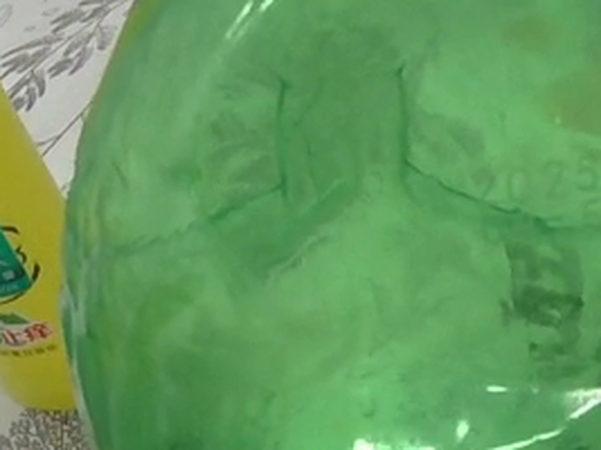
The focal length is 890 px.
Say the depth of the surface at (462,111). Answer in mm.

Its depth is about 67 mm.

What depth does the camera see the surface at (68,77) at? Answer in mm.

399 mm, roughly.

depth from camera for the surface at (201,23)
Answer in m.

Close to 0.070 m.

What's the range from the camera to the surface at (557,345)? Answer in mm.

It's roughly 67 mm from the lens.

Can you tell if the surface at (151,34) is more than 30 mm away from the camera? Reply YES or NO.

YES

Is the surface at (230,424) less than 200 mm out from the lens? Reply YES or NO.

YES

